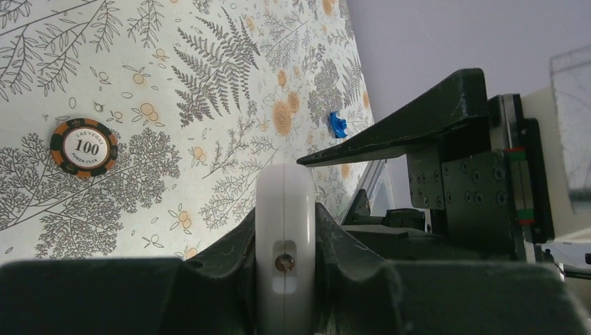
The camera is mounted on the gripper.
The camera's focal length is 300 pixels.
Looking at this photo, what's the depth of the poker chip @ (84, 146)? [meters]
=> It's roughly 0.199 m from the lens.
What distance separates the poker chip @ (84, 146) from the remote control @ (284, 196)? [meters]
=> Estimated: 0.182 m.
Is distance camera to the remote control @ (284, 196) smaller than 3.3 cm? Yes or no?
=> No
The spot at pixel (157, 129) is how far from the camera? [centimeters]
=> Approximately 24.9 cm.
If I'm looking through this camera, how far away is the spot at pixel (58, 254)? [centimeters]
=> 18.6 cm, roughly.
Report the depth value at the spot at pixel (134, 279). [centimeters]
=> Maybe 3.3 cm.
